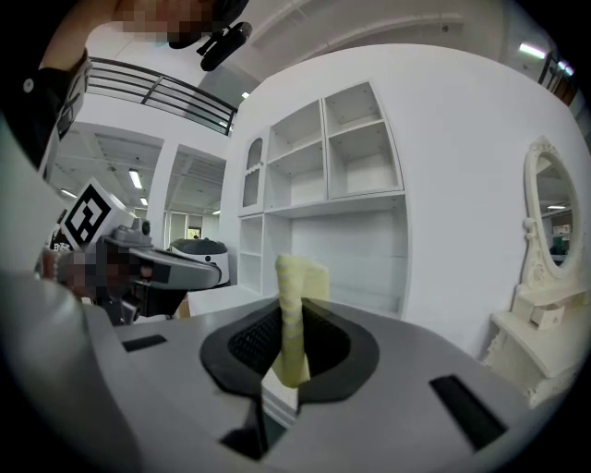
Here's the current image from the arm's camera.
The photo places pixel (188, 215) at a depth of 5299 mm.
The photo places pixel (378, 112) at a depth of 619 mm.
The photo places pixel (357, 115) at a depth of 683 mm.
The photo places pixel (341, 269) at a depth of 761 mm.
